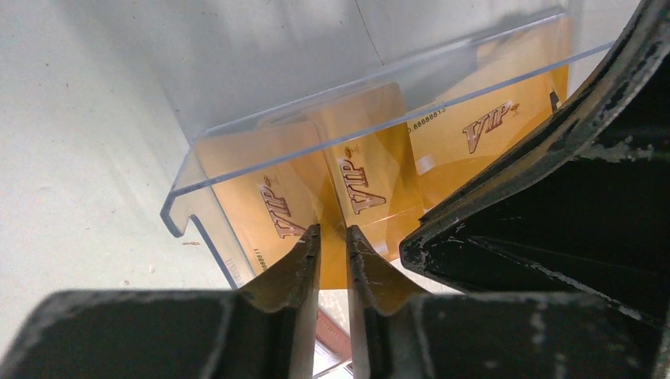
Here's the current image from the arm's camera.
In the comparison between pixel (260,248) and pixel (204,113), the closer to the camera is pixel (204,113).
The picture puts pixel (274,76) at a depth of 144 millimetres.
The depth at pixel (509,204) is 95 millimetres.
